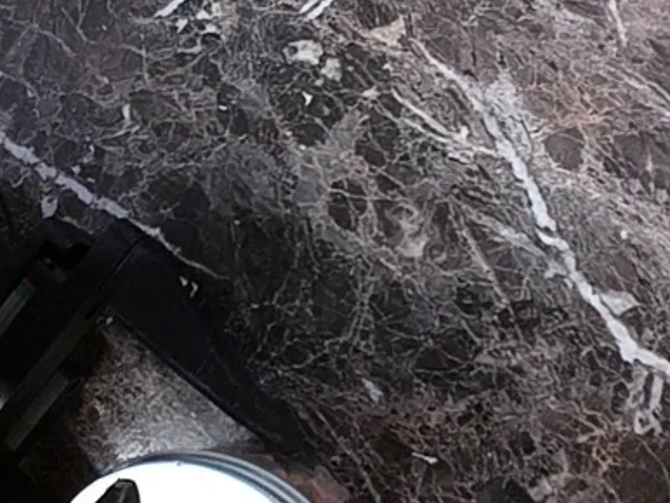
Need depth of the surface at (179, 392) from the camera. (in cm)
Around 21.0 cm

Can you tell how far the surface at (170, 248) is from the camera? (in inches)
Around 8.8 in

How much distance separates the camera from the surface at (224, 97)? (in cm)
Around 23.7 cm

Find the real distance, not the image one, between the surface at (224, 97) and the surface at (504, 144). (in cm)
Around 11.4 cm

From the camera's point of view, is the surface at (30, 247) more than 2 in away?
Yes

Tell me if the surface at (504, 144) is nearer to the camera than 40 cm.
Yes

